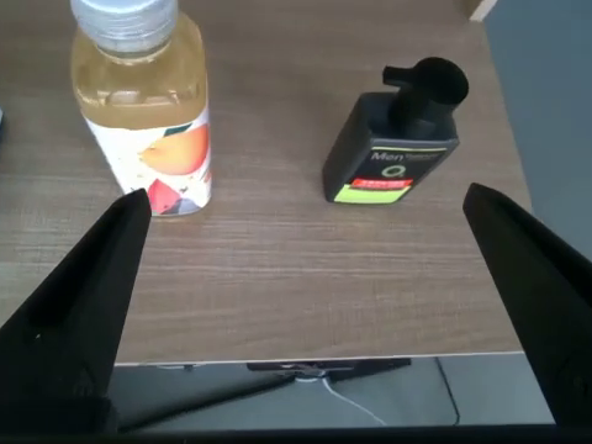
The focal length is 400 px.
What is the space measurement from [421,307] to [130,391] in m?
0.783

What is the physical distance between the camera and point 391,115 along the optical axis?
0.217 m

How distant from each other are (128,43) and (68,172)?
0.173 metres

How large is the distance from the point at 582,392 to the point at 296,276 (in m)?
0.222

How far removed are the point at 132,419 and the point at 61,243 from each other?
29.13 inches

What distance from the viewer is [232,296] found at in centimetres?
28.0

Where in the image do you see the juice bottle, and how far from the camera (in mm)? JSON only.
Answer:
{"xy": [146, 111], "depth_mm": 173}

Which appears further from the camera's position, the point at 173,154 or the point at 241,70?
the point at 241,70

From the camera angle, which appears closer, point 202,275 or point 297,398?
point 202,275

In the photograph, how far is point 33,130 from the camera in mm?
291

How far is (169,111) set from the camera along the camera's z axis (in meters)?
0.179

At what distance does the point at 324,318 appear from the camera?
28.7cm

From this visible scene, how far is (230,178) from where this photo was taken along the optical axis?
0.308 m

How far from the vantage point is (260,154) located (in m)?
0.320

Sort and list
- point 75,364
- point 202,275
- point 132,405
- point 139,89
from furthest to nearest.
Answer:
1. point 132,405
2. point 202,275
3. point 139,89
4. point 75,364

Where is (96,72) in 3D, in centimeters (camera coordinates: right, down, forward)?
(-8.1, -6.1, 15.9)

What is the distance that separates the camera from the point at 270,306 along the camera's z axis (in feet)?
0.927

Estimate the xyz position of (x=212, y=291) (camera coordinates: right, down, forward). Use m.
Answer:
(-0.058, 0.048, 0.278)

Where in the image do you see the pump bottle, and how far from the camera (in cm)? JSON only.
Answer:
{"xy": [392, 136], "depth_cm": 21.8}
